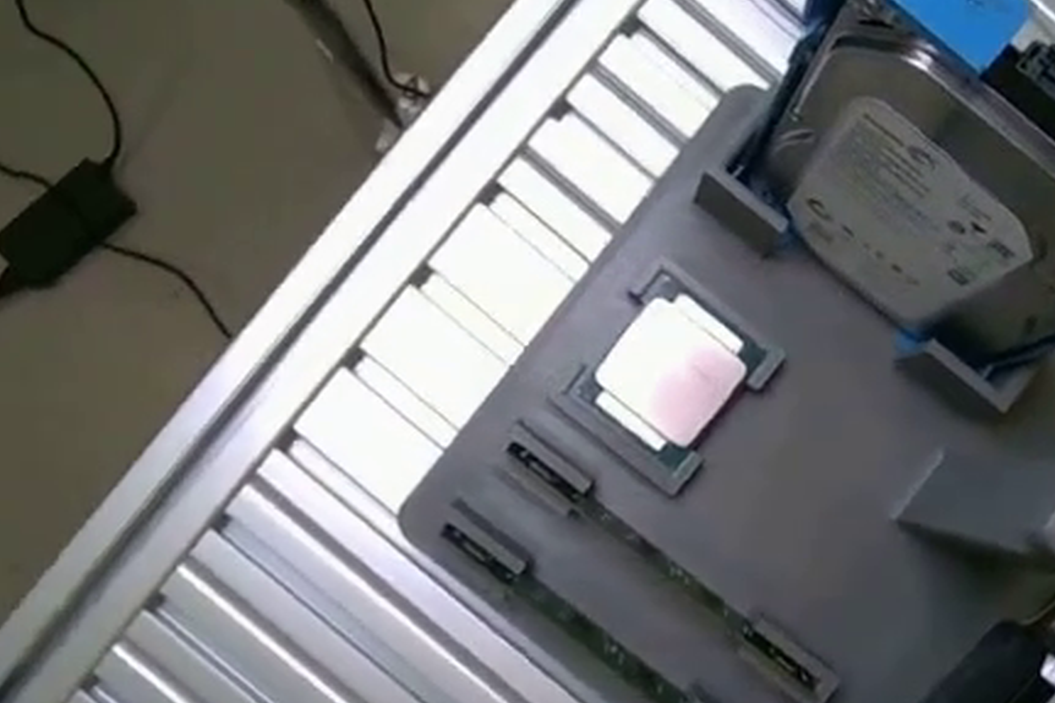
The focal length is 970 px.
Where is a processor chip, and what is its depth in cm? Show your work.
Position in the image: (669, 375)
Edges: (628, 427), (714, 317)
Apparent span = √((714 - 628)² + (427 - 317)²) = 140 px
Physical span ≈ 4.9 cm
Distance from the camera = focal length · physical span / apparent span = 970 · 4.9 / 140 = 34.0 cm
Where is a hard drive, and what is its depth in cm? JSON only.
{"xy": [995, 209], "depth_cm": 23.0}
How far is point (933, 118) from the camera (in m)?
0.22
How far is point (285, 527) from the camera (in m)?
0.36
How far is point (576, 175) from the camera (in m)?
0.35
